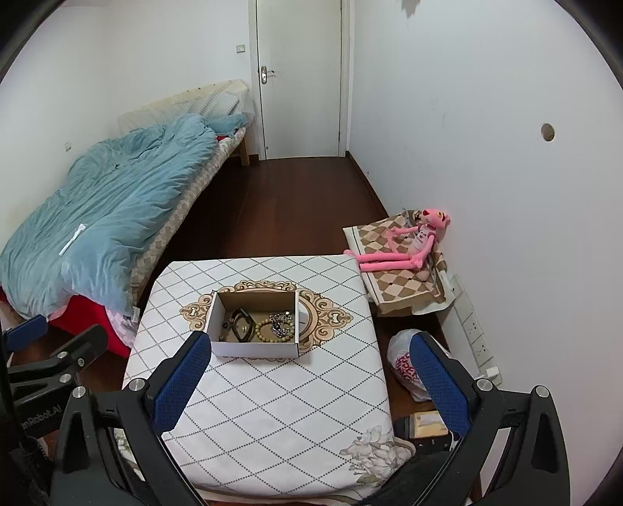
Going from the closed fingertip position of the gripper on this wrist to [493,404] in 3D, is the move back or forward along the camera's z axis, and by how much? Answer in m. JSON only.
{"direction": "back", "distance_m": 0.077}

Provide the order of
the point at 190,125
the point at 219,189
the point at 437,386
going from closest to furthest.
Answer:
1. the point at 437,386
2. the point at 190,125
3. the point at 219,189

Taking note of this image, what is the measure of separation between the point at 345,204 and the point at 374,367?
1.44 meters

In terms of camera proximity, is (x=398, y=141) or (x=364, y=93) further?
(x=364, y=93)

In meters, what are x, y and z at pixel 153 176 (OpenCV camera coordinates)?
(-0.688, -0.387, 0.844)

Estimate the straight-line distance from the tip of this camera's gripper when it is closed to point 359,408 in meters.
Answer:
0.35

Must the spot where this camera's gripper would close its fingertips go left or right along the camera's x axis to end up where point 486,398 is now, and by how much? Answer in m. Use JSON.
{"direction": "right", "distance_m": 0.060}

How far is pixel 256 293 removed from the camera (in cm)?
49.1

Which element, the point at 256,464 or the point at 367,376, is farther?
the point at 367,376

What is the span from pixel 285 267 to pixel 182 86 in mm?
2344

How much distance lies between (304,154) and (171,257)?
5.806 ft

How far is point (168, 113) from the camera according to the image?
1714 millimetres

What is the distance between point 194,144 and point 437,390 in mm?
1515

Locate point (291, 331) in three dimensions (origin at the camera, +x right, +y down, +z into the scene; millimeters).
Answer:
(-39, 141, 493)

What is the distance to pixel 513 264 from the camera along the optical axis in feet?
1.57

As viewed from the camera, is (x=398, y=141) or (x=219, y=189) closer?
(x=398, y=141)

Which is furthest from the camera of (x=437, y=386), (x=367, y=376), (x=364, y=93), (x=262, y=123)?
(x=262, y=123)

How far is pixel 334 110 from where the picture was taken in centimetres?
204.8

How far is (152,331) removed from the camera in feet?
1.59

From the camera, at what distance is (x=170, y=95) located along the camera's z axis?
1662 mm

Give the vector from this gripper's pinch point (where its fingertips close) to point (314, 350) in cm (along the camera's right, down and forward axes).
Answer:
(0.9, 13.9, 33.9)

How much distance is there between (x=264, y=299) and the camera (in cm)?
50.5

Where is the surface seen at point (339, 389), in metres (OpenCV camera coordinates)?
(0.056, 0.236, 0.408)

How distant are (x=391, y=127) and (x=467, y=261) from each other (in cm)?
95.9

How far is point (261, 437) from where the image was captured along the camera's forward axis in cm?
33.9

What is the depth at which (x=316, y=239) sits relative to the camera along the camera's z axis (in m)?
1.44

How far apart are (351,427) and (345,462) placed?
0.07 m
